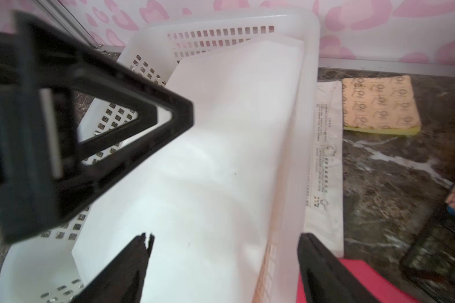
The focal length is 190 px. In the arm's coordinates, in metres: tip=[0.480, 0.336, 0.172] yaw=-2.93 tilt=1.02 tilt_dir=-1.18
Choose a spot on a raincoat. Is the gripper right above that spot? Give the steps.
Raincoat: at (326, 164)
Going straight down, the gripper lands at: (243, 251)
Offset right in the picture ≈ 0.091 m
Offset up in the picture ≈ 0.088 m
Picture right, in the arm's axes = (cos(yaw), sin(yaw)) = (cos(-2.93), sin(-2.93)) = (-0.978, -0.210)
Picture up, in the arm's axes = (-sin(yaw), cos(yaw)) = (0.210, -0.978)
Move = offset right * picture right + offset up * picture up = 0.091 * (-0.978, -0.210) + 0.088 * (0.210, -0.978) = (-0.071, -0.105) m
Target = tip + move = (0.480, 0.336) + (-0.071, -0.105) = (0.409, 0.231) m
Length of the move = sqrt((-0.071)^2 + (-0.105)^2) = 0.127 m
Lined up (within 0.02 m)? 0.127 >= 0.02, so no
